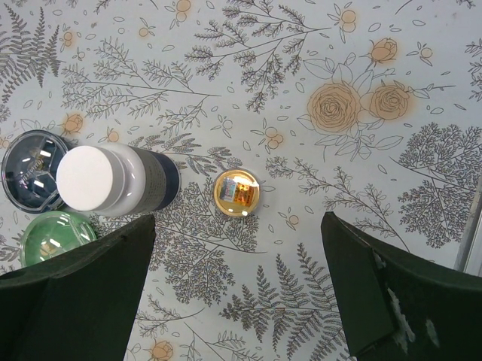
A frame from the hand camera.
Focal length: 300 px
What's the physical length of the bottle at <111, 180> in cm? 9.0
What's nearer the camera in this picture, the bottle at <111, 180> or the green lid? bottle
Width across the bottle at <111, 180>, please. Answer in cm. 4.7
